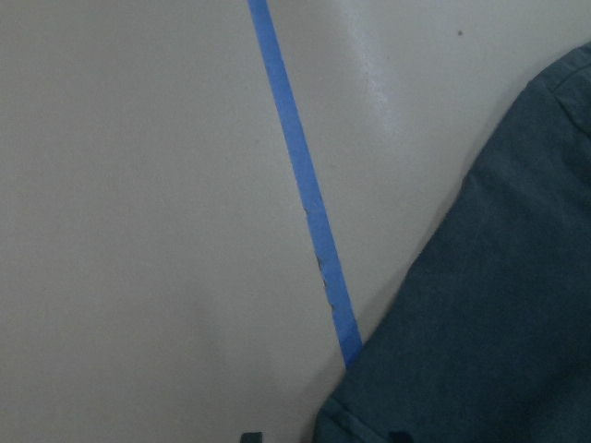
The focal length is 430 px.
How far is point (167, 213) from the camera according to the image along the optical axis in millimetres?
185

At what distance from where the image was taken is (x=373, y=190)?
21.1 centimetres

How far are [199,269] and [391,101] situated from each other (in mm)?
135

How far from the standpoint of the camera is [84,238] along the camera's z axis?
0.572 ft

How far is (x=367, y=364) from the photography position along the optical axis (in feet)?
0.587

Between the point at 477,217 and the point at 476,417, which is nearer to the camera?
the point at 476,417

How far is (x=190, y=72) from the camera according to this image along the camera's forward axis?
0.211 m

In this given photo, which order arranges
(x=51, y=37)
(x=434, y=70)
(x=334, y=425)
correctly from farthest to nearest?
1. (x=434, y=70)
2. (x=51, y=37)
3. (x=334, y=425)

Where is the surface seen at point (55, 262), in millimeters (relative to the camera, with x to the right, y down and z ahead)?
(-95, 15, 169)

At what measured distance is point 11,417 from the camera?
149 mm

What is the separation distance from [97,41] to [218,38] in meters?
0.058

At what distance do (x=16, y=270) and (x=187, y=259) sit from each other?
64 millimetres

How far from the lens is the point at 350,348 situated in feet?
0.600

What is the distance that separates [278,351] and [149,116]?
0.395 feet

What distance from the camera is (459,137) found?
23.4 centimetres

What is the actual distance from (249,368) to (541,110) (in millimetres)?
216

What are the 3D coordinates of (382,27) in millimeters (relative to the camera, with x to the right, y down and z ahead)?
(50, -114, 248)

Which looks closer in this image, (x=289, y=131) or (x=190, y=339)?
(x=190, y=339)

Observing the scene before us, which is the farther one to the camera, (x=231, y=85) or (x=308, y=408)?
(x=231, y=85)

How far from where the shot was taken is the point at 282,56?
0.740 feet

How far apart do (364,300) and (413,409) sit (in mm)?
48

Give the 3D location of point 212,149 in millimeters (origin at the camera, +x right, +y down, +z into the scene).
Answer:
(-39, -34, 199)

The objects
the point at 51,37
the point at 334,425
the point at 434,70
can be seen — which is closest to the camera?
the point at 334,425
